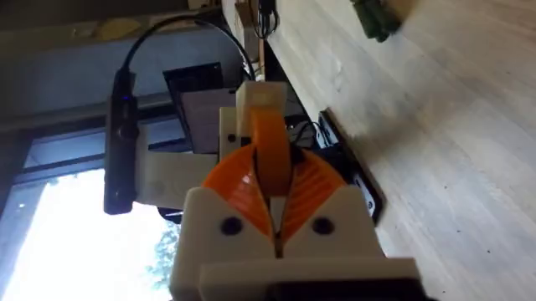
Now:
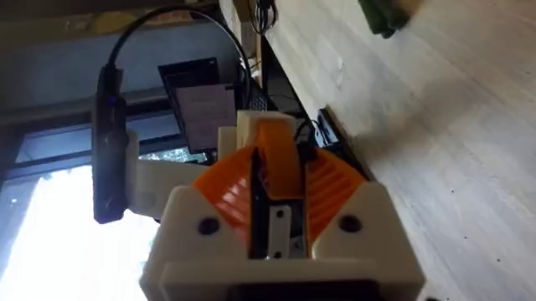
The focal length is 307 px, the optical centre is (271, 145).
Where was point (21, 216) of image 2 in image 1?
[29, 221]
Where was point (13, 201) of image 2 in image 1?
[21, 205]
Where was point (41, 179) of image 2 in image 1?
[48, 184]
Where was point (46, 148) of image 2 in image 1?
[53, 153]
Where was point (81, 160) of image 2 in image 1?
[89, 164]
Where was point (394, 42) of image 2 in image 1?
[387, 46]
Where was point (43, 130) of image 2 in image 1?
[51, 136]
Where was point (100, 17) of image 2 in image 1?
[105, 24]
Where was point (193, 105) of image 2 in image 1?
[197, 109]
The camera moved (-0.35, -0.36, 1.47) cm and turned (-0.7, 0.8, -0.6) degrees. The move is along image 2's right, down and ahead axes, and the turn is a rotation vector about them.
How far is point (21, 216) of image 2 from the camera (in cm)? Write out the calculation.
Same point in image 1: (29, 221)
Lens distortion: small
Corrected for the turn = (29, 221) rotated by (0.7, -0.8, 0.6) degrees = (22, 215)
Parallax in x = 22 - 21 = 1 px, too small to triangulate
Estimated depth ≈ 282.4 cm
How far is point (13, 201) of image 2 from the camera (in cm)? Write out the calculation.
Same point in image 1: (21, 205)
Lens distortion: small
Corrected for the turn = (21, 205) rotated by (0.7, -0.8, 0.6) degrees = (14, 199)
Parallax in y = 199 - 201 = -2 px, too small to triangulate
Estimated depth ≈ 288.2 cm
